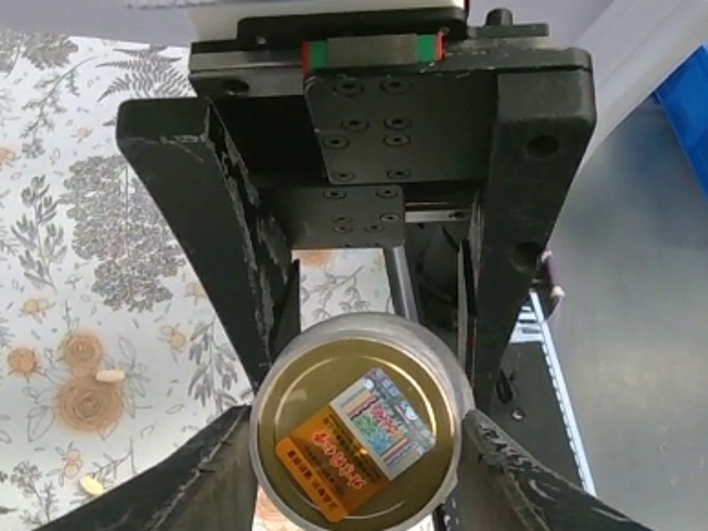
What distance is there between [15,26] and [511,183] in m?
0.653

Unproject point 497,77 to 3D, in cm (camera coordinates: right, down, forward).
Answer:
(3.0, -3.9, 15.1)

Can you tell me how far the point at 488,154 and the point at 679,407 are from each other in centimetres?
51.2

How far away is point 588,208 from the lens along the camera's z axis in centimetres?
71.6

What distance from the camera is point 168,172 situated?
161 mm

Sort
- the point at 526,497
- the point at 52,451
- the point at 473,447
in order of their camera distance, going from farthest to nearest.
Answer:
the point at 52,451, the point at 473,447, the point at 526,497

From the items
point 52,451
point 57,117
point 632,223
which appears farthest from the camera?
point 632,223

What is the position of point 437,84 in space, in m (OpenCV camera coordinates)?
(0.018, -0.038, 0.156)

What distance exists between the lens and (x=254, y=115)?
0.597ft

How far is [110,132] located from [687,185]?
590 millimetres

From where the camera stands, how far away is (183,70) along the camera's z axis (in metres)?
0.691

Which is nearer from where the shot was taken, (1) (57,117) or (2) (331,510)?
(2) (331,510)

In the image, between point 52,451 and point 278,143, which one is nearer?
point 278,143

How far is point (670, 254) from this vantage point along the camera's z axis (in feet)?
2.323

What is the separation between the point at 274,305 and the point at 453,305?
40.1 centimetres

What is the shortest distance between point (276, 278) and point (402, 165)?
0.162 feet

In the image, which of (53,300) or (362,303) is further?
(362,303)

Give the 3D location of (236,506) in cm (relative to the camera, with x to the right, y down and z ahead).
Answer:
(-2.0, 4.1, 11.7)

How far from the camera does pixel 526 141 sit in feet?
0.497

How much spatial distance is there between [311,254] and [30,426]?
0.254 meters

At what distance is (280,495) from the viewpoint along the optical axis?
0.435 ft

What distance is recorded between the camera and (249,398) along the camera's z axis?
20.31 inches

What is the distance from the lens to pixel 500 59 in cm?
15.1
